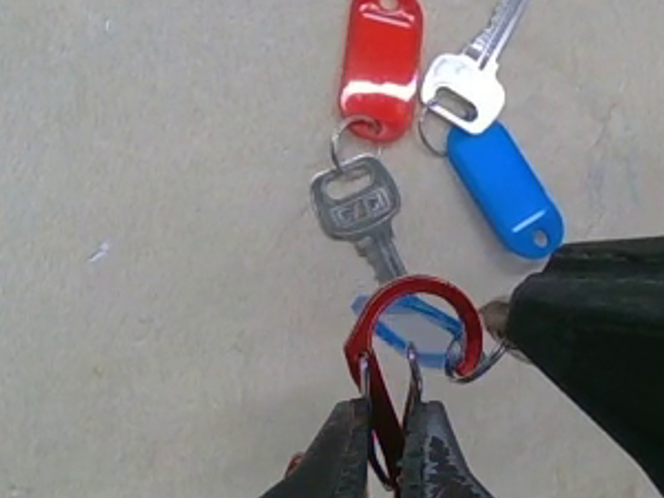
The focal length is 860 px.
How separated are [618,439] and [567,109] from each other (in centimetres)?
17.3

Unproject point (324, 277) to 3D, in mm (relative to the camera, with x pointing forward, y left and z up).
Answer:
(243, 2, -8)

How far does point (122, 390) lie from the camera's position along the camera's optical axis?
0.225 meters

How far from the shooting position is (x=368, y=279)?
0.809 feet

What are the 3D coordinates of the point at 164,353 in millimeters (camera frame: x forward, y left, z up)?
(229, 43, -27)

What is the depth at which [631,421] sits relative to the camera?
11.1cm

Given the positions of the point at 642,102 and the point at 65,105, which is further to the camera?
the point at 642,102

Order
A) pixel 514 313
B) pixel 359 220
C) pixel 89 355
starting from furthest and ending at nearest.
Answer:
pixel 359 220 > pixel 89 355 > pixel 514 313

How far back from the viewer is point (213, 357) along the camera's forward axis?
0.232 meters

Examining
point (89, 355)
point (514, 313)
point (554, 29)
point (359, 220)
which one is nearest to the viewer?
point (514, 313)

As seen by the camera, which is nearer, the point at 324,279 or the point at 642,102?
the point at 324,279

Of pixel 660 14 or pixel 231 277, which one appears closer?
pixel 231 277

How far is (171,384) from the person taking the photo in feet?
0.750

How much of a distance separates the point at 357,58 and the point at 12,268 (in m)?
0.107

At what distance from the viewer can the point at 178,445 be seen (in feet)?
0.746

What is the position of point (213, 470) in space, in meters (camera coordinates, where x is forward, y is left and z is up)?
(0.229, 0.031, -0.058)

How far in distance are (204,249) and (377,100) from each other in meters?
0.064

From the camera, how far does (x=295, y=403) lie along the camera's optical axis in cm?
23.7

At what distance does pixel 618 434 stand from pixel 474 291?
0.140 meters

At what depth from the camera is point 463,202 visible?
0.257m

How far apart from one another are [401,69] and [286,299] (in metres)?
0.074

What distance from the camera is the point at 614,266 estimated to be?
0.112 m

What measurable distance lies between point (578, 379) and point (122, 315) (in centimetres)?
14.1
